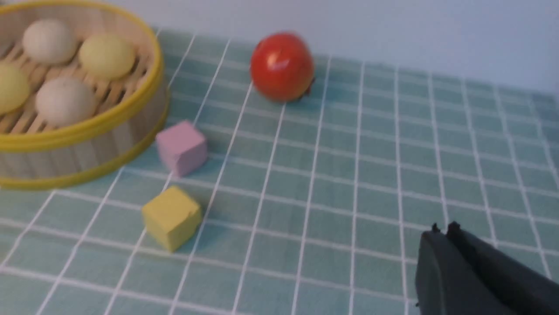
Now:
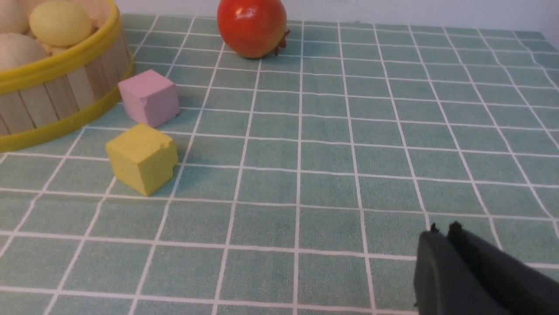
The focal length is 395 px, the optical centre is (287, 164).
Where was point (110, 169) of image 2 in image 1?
[141, 219]
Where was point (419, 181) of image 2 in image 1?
[407, 264]
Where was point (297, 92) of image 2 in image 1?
[313, 149]
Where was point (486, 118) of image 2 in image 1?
[482, 199]
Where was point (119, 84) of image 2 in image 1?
[157, 136]
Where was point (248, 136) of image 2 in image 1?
[263, 195]
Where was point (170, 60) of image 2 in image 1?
[202, 95]
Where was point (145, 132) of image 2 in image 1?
[176, 197]
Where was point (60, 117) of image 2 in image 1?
[101, 162]
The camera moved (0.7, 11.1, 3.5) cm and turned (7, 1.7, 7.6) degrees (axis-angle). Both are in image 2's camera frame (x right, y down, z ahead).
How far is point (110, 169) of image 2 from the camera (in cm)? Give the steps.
In image 1: (141, 219)
Lens distortion: small
Without the rotation = (141, 219) rotated by (-7, -1.7, -7.6) degrees = (135, 291)
Disparity in y = 291 - 169 = 122 px
Pixels from centre = 291 - 164 = 127 px
Depth = (focal length * move down - pixels from centre * move ahead) / disparity = (395 * 11.1 - 127 * 3.5) / 122 = (4384.5 - 444.5) / 122 = 3940 / 122 = 32.3 cm
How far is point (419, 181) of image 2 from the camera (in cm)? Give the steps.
In image 1: (407, 264)
Lens distortion: small
Without the rotation = (407, 264) rotated by (-7, -1.7, -7.6) degrees = (414, 299)
Disparity in y = 299 - 181 = 118 px
Pixels from centre = 299 - 164 = 135 px
Depth = (focal length * move down - pixels from centre * move ahead) / disparity = (395 * 11.1 - 135 * 3.5) / 118 = (4384.5 - 472.5) / 118 = 3912 / 118 = 33.2 cm
